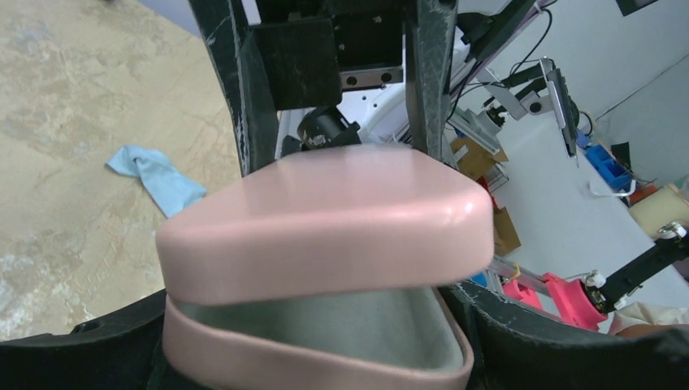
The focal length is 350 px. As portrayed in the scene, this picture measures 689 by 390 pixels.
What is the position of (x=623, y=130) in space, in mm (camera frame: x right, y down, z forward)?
(2030, -502, 2561)

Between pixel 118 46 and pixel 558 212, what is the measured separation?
2550 mm

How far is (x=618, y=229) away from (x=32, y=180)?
2530mm

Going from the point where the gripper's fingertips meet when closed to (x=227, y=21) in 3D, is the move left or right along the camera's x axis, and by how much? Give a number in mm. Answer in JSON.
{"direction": "left", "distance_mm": 43}

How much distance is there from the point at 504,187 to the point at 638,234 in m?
0.967

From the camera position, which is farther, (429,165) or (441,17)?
(441,17)

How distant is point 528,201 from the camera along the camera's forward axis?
2.554 metres

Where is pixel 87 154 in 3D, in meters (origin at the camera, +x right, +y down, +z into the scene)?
(-0.298, -0.049, 0.392)

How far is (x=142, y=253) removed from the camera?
367 millimetres

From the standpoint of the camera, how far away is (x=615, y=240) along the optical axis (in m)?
2.009

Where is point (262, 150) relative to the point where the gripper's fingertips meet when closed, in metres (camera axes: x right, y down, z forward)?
(-0.032, -0.046, 0.010)

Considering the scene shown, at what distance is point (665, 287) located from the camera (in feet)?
4.801

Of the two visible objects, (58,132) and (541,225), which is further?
(541,225)

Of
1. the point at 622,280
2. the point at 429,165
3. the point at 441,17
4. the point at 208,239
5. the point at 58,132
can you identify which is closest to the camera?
the point at 208,239

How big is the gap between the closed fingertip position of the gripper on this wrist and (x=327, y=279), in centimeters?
9.1

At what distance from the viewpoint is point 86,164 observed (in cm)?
38.4

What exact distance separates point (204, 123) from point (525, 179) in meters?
2.637

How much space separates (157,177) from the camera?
0.421 meters

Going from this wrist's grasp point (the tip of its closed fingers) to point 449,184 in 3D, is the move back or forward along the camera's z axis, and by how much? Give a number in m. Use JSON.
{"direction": "back", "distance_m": 0.076}

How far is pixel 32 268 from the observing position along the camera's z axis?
301 millimetres

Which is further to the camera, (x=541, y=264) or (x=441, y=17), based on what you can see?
(x=541, y=264)

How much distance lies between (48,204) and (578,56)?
2.822 metres

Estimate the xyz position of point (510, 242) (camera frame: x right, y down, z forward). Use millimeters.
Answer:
(1160, 321, 2512)

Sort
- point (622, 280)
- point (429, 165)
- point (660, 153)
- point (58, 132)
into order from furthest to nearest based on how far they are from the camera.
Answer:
point (660, 153), point (622, 280), point (58, 132), point (429, 165)

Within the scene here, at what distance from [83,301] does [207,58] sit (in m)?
0.489

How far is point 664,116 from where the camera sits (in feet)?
7.841

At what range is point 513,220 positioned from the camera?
2.582 meters
